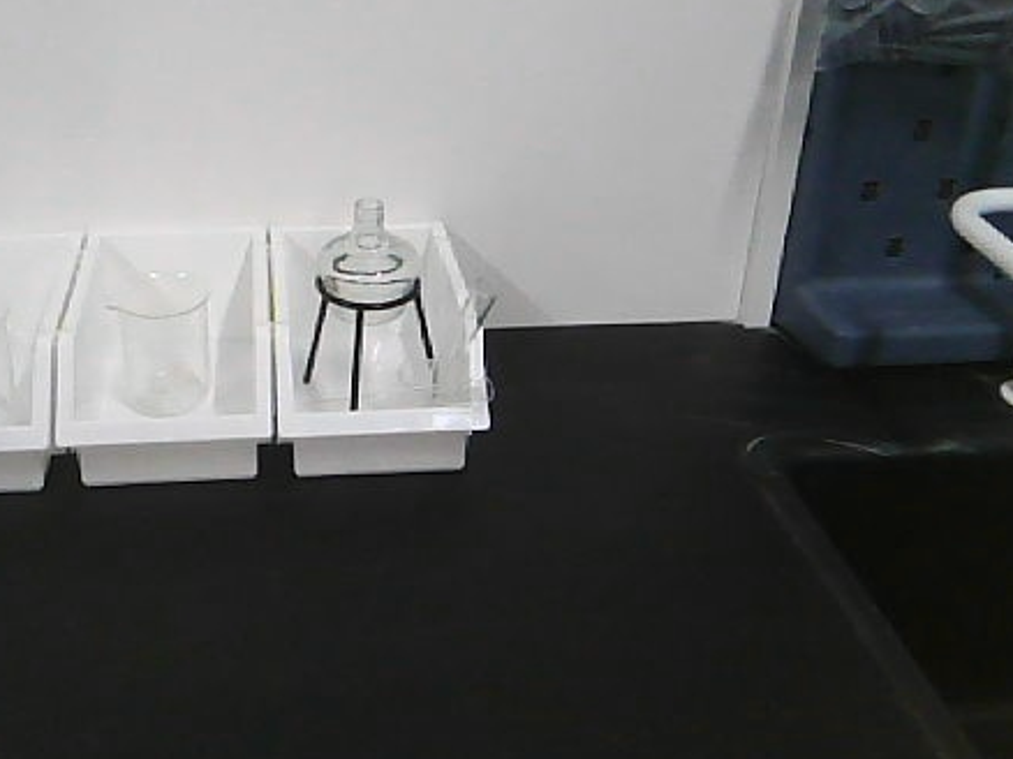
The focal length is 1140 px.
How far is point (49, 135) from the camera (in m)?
0.952
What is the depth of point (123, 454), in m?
0.828
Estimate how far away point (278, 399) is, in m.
0.829
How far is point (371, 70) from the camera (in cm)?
95.5
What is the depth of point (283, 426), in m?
0.823
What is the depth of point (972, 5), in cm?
88.2
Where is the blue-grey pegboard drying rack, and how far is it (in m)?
(877, 271), 1.049 m
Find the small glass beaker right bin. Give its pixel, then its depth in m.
(459, 345), 0.841 m
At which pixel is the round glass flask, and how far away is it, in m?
(364, 276), 0.873 m
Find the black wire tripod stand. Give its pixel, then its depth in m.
(359, 308), 0.866 m
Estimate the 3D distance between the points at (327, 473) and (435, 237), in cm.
25.1
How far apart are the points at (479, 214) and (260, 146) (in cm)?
20.5
